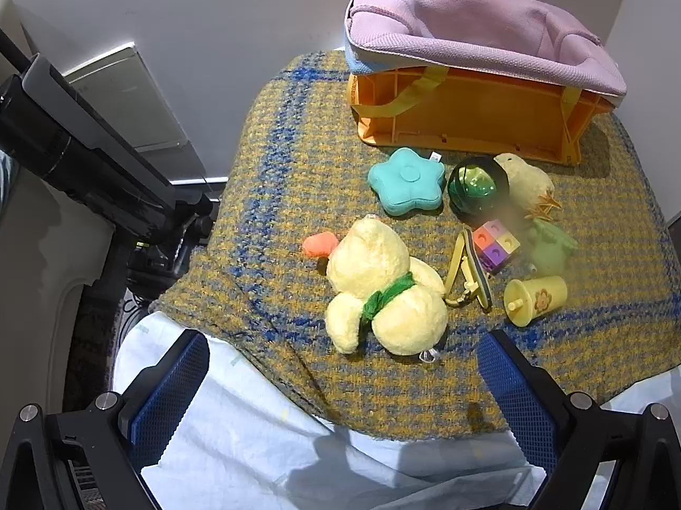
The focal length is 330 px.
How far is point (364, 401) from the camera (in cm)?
24.6
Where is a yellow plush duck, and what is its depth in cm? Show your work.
Location: (383, 286)
Edge pixels: (359, 219), (398, 355)
Size in pixels = √((398 - 359)² + (355 - 219)²) = 141 px
Actual size ≈ 10.7 cm
Distance from the camera = focal length · actual size / size in pixels = 330 · 10.7 / 141 = 25.0 cm
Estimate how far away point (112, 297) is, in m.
0.835
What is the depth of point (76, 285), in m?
0.645
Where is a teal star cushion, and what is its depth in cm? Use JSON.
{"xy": [406, 183], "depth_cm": 31.7}
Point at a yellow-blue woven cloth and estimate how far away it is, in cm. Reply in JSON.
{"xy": [250, 290], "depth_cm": 30.1}
